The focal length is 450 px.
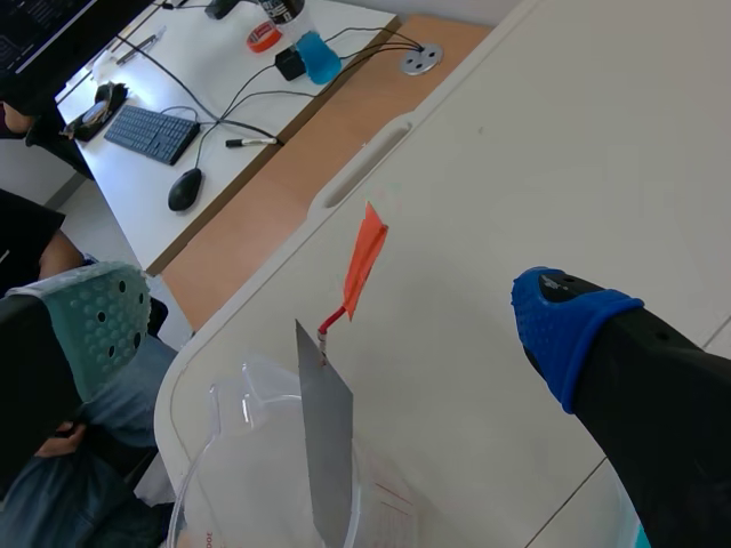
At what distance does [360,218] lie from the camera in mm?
354

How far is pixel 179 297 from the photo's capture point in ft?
2.508

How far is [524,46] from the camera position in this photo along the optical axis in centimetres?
36.3

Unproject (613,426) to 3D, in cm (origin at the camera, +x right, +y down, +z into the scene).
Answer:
(4.6, 2.9, 8.4)

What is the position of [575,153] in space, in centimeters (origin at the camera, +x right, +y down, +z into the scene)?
(13.5, -7.9, 29.6)

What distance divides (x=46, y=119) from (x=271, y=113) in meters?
1.644

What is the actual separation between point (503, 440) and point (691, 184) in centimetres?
18.0

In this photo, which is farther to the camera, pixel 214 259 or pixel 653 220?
pixel 214 259

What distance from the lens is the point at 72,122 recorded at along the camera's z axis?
131.6cm

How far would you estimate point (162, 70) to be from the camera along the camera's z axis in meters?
1.256

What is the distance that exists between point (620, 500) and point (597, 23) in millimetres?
332

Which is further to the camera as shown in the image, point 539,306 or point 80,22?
point 80,22

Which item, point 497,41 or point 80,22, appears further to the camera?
point 80,22

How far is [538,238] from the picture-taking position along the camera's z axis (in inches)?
10.98

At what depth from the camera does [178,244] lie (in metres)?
0.842

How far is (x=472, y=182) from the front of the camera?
1.058ft

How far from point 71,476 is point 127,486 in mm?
140
